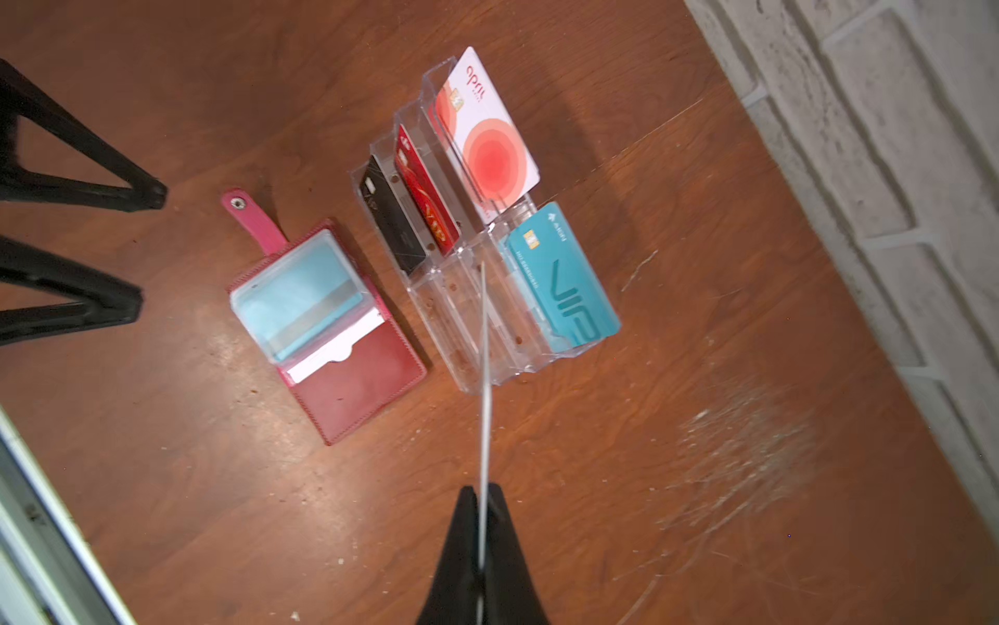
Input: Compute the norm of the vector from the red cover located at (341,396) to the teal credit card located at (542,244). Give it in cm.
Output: 20.7 cm
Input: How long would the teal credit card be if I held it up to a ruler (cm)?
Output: 8.6 cm
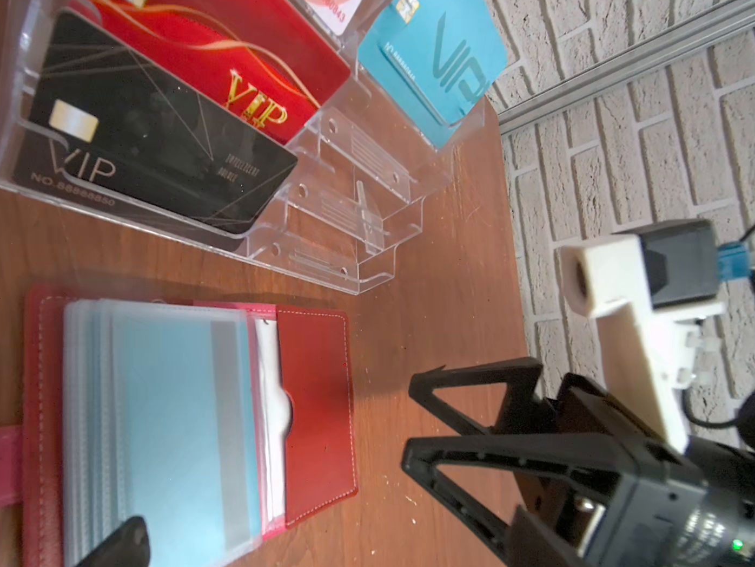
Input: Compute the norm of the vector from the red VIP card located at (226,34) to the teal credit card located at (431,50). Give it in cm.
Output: 10.8 cm
